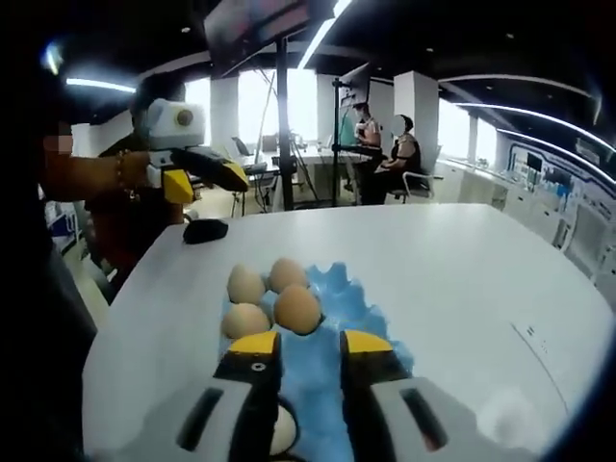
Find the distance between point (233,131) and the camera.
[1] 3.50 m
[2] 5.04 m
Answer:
[1]
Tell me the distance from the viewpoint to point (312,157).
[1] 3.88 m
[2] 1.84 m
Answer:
[2]
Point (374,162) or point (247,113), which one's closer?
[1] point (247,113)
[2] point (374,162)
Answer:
[2]
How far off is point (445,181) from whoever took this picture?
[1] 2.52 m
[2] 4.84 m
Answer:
[1]
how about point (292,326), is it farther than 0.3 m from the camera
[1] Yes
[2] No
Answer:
[2]
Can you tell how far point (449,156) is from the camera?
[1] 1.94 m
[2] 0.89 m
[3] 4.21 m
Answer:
[3]
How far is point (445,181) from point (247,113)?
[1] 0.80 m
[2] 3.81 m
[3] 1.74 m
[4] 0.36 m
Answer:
[2]
